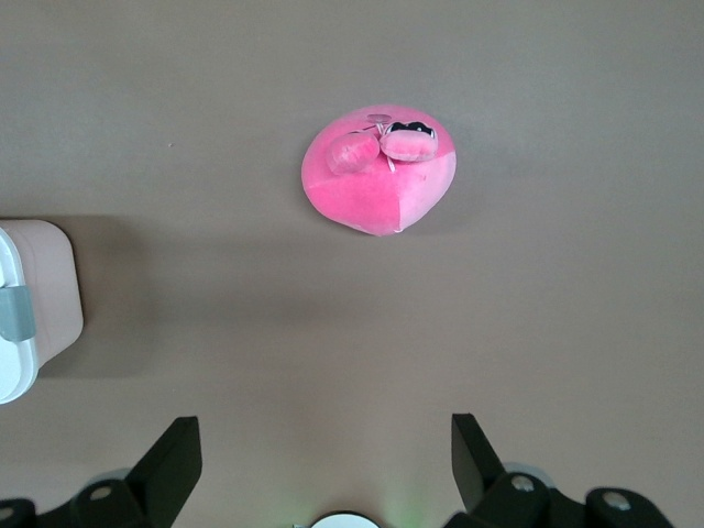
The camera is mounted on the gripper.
In this image, the depth of the hot-pink plush toy is roughly 17.1 inches.
In the wrist camera view, aligning the jaws with the hot-pink plush toy takes a move of 1.5 inches right and 5.1 inches up.
